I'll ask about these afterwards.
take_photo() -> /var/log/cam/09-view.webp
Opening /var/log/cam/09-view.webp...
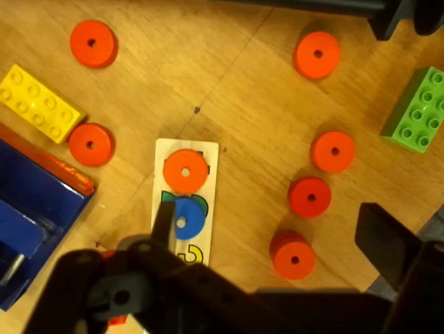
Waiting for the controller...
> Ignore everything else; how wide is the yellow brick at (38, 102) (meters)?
0.032 m
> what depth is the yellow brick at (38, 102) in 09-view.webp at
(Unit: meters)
0.270 m
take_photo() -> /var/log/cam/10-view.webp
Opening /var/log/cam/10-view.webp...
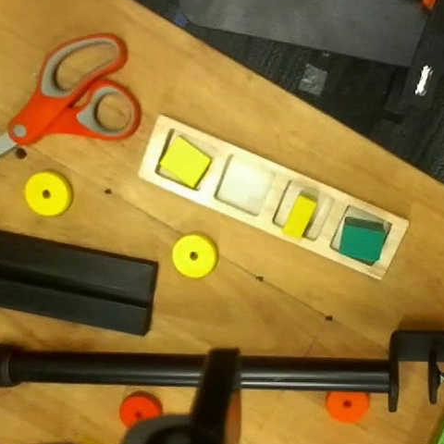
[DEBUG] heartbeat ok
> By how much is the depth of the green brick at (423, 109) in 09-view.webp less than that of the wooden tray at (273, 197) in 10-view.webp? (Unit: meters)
0.265 m
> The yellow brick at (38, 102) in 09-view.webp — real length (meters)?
0.066 m
